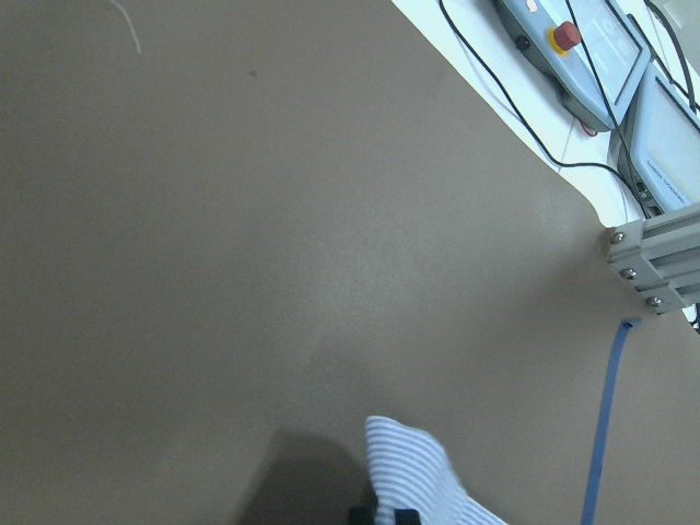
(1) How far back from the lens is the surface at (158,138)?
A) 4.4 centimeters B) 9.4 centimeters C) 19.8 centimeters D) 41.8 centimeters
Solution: C)
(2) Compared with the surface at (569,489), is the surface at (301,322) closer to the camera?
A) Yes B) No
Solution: A)
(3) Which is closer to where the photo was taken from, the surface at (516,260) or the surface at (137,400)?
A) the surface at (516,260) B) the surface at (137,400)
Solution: B)
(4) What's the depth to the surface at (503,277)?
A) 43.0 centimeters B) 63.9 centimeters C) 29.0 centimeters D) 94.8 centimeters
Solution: C)
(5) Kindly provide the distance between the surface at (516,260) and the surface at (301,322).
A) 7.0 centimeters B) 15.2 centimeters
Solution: B)
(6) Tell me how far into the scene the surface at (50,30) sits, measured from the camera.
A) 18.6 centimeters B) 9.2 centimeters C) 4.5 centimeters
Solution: A)
